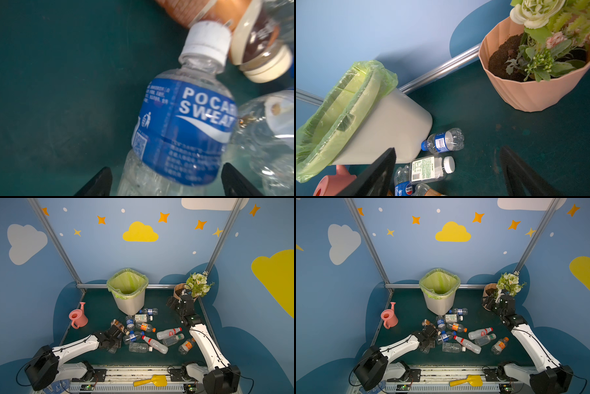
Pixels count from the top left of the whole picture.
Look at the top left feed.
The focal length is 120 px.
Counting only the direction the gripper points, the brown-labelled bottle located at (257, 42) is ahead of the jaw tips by 0.033 m.
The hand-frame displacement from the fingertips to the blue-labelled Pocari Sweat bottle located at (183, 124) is 0.010 m right, 0.050 m up and 0.012 m back.
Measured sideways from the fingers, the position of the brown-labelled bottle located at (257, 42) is 0.067 m right.
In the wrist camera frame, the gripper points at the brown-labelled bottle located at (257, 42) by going up.
